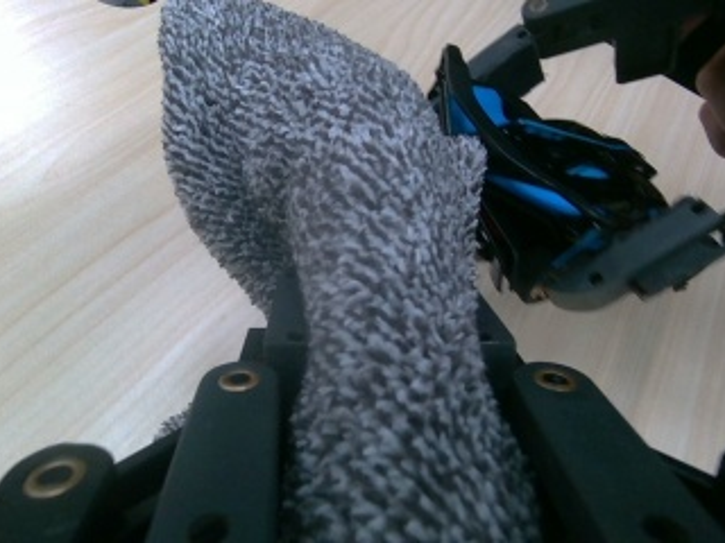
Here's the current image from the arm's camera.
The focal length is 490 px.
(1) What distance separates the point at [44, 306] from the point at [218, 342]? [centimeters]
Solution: 7.2 centimeters
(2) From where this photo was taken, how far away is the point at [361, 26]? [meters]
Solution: 0.347 meters
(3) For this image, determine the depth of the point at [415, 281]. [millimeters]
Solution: 72 millimeters
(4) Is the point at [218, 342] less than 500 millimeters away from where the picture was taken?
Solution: yes
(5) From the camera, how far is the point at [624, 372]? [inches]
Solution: 10.0 inches
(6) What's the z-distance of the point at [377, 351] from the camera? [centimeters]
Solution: 6.6 centimeters
